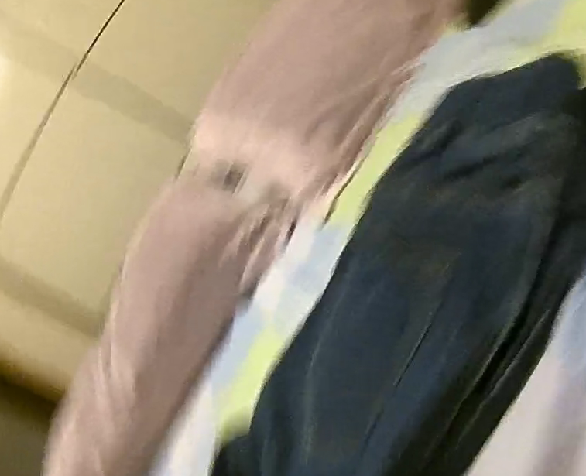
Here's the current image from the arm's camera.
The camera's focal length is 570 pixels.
The distance of the jeans at [433, 308] from pixel [521, 162] is about 9 centimetres.
The distance of pixel [275, 320] from pixel [202, 98] is about 184 centimetres.
The distance of pixel [494, 292] from pixel [35, 186] is about 242 centimetres.
